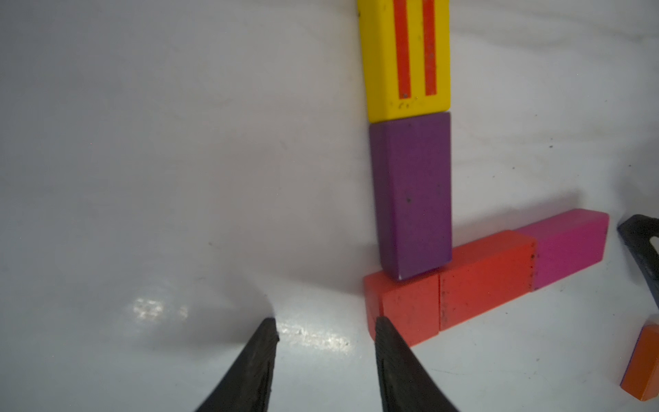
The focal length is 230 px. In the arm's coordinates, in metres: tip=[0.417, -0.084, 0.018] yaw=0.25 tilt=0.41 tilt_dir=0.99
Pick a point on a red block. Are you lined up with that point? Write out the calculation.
Red block: pixel (485, 281)
Where the gripper would land: (321, 318)
Offset right in the picture: about 0.074 m
Offset up in the picture: about 0.012 m
Picture right, in the arm's axes = (cos(yaw), sin(yaw)) = (cos(0.25), sin(0.25)) = (0.969, 0.247)
Picture up, in the arm's axes = (-sin(yaw), cos(yaw)) = (-0.247, 0.969)
Move = offset right * picture right + offset up * picture up = 0.074 * (0.969, 0.247) + 0.012 * (-0.247, 0.969) = (0.069, 0.030) m
Target = tip + move = (0.417, -0.084) + (0.069, 0.030) = (0.486, -0.054) m
Length of the move = sqrt(0.069^2 + 0.030^2) = 0.075 m
Lined up (within 0.02 m)? 0.075 >= 0.02, so no
